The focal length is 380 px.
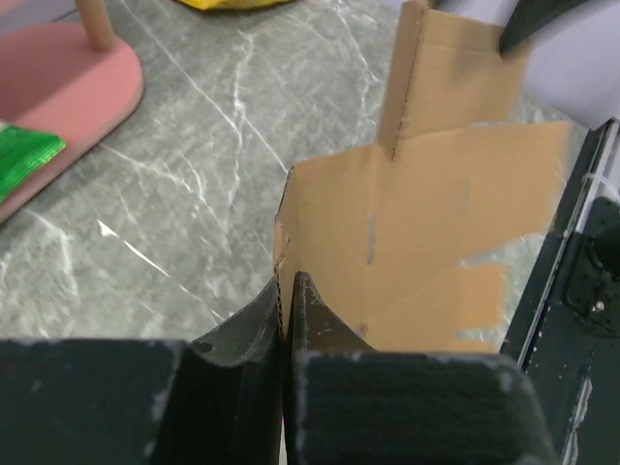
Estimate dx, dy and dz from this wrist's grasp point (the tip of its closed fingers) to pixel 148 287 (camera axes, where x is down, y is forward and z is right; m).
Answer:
(0.035, 0.230, -0.155)

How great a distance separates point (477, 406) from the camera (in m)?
0.031

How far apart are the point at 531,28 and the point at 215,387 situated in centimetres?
19.9

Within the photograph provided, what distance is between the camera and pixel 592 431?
0.392 meters

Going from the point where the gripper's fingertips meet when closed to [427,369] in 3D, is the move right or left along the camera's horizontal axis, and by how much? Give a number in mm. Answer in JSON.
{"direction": "right", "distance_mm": 16}

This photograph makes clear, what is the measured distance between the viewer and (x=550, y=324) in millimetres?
441

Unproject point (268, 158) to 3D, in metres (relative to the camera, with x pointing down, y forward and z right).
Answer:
(-0.096, 0.475, -0.050)

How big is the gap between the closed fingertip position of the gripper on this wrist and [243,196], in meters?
0.310

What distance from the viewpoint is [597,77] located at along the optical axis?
605 millimetres

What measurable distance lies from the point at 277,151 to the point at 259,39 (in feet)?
0.693

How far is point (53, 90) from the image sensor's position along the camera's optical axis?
427 mm

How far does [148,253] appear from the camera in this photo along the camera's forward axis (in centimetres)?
39.4

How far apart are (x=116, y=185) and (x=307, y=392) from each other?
0.450 metres

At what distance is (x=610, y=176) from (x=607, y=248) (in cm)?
17.6

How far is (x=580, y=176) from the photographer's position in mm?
569

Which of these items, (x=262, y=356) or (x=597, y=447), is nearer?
(x=262, y=356)

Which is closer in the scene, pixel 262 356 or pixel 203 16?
pixel 262 356

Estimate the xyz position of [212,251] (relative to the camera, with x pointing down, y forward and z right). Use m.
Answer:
(0.018, 0.408, -0.103)

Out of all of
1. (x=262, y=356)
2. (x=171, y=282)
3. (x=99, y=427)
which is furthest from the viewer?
(x=171, y=282)

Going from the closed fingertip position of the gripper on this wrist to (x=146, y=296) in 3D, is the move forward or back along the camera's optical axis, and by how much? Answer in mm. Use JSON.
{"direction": "forward", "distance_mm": 226}

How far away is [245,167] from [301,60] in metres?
0.215

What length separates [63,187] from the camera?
409 mm

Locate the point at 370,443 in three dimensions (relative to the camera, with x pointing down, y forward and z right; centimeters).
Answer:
(1.6, 2.9, 0.5)

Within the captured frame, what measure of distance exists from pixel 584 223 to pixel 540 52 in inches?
11.97

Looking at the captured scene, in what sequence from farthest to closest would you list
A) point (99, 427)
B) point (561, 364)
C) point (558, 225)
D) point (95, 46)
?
point (558, 225)
point (95, 46)
point (561, 364)
point (99, 427)

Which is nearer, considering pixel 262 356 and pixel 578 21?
pixel 262 356

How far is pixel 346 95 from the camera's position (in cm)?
54.9
